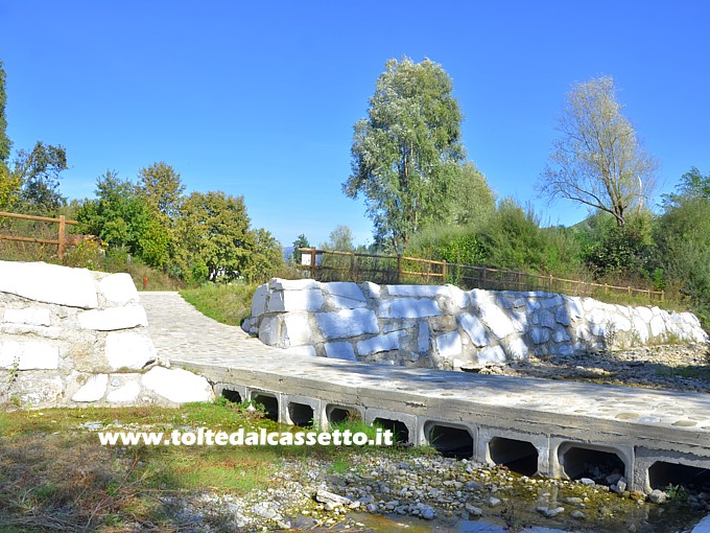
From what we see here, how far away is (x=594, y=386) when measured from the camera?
664cm

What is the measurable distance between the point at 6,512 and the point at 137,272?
25.9m

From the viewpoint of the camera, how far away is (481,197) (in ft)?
133

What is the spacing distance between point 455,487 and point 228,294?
10.5 metres

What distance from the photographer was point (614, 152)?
1165 inches

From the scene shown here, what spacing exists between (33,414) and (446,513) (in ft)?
14.4

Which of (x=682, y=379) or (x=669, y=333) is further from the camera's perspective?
(x=669, y=333)

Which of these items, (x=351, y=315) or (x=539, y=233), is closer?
(x=351, y=315)

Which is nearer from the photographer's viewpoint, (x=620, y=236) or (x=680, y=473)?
(x=680, y=473)

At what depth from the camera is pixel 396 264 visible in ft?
45.2

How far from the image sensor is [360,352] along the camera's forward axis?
1099 cm

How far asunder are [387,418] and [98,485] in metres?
2.76

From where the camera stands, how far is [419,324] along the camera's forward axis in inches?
482

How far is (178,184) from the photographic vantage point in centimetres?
4013

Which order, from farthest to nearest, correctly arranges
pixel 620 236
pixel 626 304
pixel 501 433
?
pixel 620 236, pixel 626 304, pixel 501 433

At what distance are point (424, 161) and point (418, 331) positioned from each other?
856 inches

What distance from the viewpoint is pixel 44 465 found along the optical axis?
432cm

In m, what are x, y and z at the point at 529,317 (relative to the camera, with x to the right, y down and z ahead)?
(4.35, 1.26, 15.58)

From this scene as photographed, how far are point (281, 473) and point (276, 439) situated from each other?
3.63 feet

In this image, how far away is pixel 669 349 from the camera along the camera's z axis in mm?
18579

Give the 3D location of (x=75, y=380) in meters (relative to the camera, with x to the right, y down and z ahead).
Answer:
(-3.05, 1.25, 6.90)

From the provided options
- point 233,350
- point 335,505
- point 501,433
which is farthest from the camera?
point 233,350

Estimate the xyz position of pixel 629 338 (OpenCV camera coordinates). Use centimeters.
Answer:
(865, 226, 1974)
